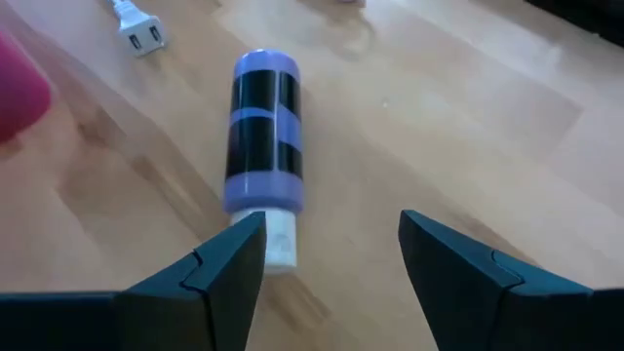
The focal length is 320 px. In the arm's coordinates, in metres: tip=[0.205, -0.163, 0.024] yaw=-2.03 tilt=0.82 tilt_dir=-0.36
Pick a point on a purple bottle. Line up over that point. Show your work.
Purple bottle: pixel (262, 146)
Going straight down, the gripper lands at: (341, 250)
Offset right in the image ≈ -0.030 m
Offset up in the image ≈ 0.034 m
Image right, in the arm's axes = (cos(yaw), sin(yaw)) = (cos(-2.03), sin(-2.03)) = (-0.443, -0.896)
Image up, in the arm's axes = (-sin(yaw), cos(yaw)) = (0.896, -0.443)
Move = offset right × image right + offset up × image up = -0.030 × (-0.443, -0.896) + 0.034 × (0.896, -0.443) = (0.044, 0.012) m
New position = tip + move = (0.205, -0.163) + (0.044, 0.012) = (0.249, -0.151) m
Distance to move = √(0.044² + 0.012²) = 0.046 m
Lined up before moving (within 0.02 m)? 0.046 ≥ 0.02, so no
